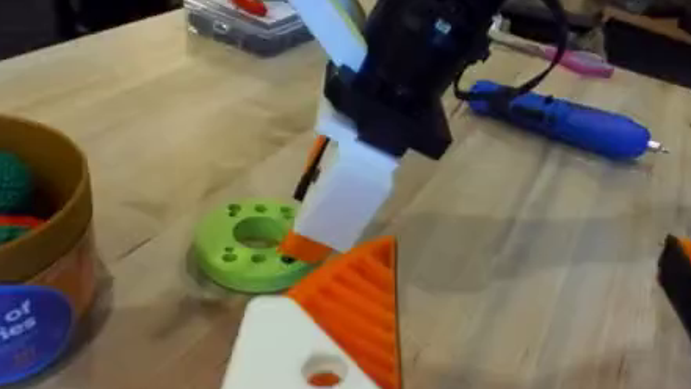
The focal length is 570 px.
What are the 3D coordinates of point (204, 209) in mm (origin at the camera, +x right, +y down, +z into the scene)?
(-110, 12, 460)

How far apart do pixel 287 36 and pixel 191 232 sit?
390 mm

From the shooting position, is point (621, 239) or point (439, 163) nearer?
point (621, 239)

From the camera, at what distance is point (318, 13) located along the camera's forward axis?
290 millimetres

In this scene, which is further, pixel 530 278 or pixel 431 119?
pixel 530 278

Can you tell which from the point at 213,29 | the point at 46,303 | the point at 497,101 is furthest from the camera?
the point at 213,29

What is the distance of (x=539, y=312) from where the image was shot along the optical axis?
1.309ft

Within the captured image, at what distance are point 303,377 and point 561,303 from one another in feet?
1.16

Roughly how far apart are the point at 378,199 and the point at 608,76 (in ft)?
2.17

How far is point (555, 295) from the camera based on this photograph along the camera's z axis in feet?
1.37

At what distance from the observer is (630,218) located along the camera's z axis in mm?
518

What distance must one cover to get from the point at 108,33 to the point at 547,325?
609mm

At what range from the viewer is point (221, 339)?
0.35m

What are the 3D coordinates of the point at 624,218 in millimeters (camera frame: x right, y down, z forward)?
(263, 22, 517)

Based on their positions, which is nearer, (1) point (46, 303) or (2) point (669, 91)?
(1) point (46, 303)

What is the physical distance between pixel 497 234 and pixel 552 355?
5.17 inches

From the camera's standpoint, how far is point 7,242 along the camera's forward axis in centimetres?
28.7

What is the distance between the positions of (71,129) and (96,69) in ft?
0.42

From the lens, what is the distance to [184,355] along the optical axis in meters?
0.34

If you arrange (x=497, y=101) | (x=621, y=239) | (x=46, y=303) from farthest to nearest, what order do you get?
1. (x=497, y=101)
2. (x=621, y=239)
3. (x=46, y=303)

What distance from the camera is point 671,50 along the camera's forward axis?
1414mm

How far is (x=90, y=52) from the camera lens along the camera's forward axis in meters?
0.67

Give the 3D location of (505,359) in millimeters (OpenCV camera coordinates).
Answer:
(105, 108, 359)
